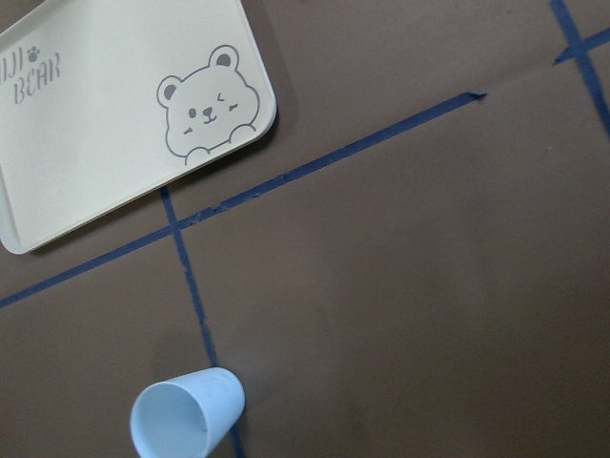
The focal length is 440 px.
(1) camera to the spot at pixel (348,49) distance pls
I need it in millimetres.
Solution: about 406 mm
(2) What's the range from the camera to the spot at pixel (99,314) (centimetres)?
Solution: about 49.1 cm
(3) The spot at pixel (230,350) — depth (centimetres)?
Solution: about 43.7 cm
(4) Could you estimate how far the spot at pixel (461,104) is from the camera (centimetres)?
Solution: about 37.3 cm
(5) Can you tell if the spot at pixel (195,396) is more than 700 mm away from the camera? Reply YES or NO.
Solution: NO
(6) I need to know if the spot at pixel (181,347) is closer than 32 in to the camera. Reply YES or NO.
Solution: YES
